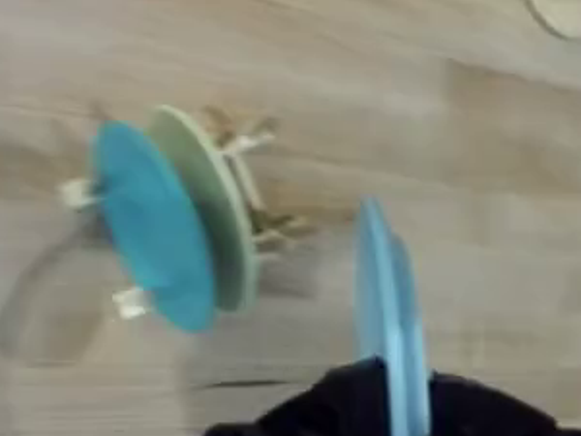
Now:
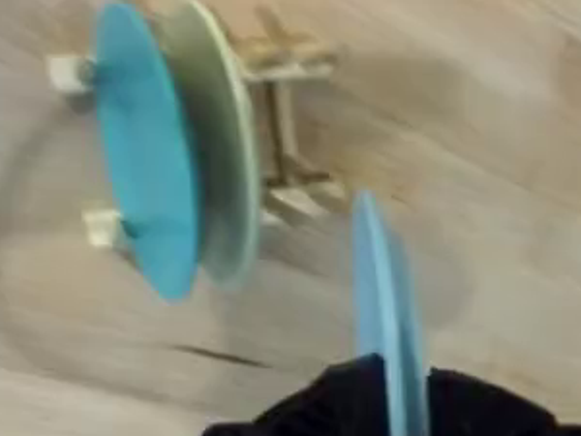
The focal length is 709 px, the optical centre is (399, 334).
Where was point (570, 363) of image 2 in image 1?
[535, 316]
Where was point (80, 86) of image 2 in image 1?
[89, 199]
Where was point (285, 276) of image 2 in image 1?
[281, 306]
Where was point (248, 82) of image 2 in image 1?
[209, 162]
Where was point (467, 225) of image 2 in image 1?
[413, 226]
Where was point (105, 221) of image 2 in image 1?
[131, 297]
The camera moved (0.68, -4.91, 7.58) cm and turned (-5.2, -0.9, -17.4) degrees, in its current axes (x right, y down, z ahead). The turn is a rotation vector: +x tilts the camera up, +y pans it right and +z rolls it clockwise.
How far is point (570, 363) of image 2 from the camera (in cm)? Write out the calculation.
Same point in image 1: (535, 316)
Lens distortion: small
Without the rotation = (535, 316) rotated by (5.2, 0.9, 17.4) degrees = (556, 296)
Parallax in y = 296 - 363 = -67 px
Pixels from centre = 296 - 334 = -38 px
Depth = (focal length * move down - pixels from centre * move ahead) / parallax = (709 * (-4.91) - (-38) * 7.58) / (-67) = (-3481.19 - (-288.04)) / (-67) = -3193.15 / (-67) = 47.7 cm
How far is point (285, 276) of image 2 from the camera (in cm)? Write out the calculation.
Same point in image 1: (281, 306)
Lens distortion: small
Without the rotation = (281, 306) rotated by (5.2, 0.9, 17.4) degrees = (315, 210)
Parallax in y = 210 - 276 = -66 px
Pixels from centre = 210 - 334 = -124 px
Depth = (focal length * move down - pixels from centre * move ahead) / parallax = (709 * (-4.91) - (-124) * 7.58) / (-66) = (-3481.19 - (-939.92)) / (-66) = -2541.27 / (-66) = 38.5 cm
